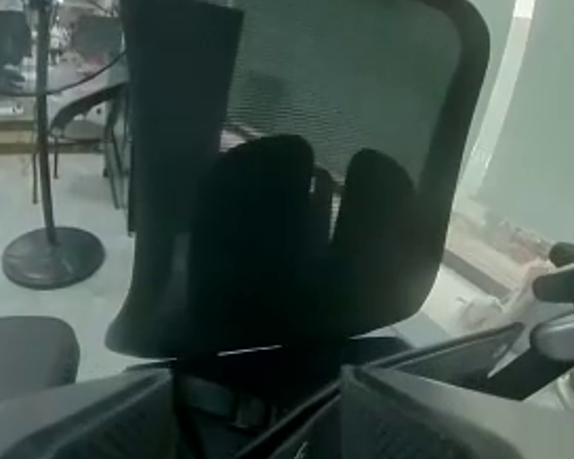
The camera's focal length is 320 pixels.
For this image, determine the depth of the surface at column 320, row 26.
327 mm.

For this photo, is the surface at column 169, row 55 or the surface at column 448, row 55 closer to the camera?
The surface at column 169, row 55.

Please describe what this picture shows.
The picture shows the dark mesh backrest of an office chair in an indoor space, with a round-based stand and other seating to the left and parts of a gripper at the bottom edge.

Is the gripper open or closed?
The gripper is open.

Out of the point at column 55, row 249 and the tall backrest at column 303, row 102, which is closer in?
The tall backrest.

